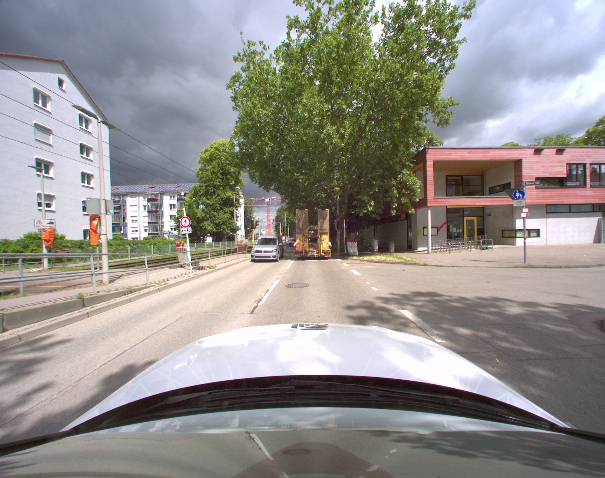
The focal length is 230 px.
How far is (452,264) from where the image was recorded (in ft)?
36.5

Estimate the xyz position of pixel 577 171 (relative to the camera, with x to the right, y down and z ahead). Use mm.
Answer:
(21249, -5103, 17756)

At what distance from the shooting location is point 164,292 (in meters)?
6.35

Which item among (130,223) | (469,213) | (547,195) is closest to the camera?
(547,195)

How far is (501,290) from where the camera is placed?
6.00 m

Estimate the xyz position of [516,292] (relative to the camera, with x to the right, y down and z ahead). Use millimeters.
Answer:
(5319, 1369, 5739)

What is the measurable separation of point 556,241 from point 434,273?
17.8m

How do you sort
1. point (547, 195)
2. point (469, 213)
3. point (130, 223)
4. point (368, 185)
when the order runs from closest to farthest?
1. point (368, 185)
2. point (547, 195)
3. point (469, 213)
4. point (130, 223)

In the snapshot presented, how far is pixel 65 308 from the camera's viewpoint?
430 centimetres

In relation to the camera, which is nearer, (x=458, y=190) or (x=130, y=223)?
(x=458, y=190)

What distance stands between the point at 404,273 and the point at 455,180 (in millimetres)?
20678

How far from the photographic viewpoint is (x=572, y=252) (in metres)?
12.9

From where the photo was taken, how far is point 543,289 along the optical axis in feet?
19.4

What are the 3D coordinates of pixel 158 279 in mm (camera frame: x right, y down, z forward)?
(-5228, 1456, 7978)

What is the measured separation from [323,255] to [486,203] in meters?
13.4

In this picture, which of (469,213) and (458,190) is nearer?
(458,190)

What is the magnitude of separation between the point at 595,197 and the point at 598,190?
571 mm

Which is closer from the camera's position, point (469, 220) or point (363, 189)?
point (363, 189)

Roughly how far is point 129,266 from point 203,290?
10.2 meters

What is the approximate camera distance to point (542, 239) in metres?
18.1

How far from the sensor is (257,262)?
45.5 ft

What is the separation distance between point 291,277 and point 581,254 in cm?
1522

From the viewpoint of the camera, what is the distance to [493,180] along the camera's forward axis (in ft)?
65.8
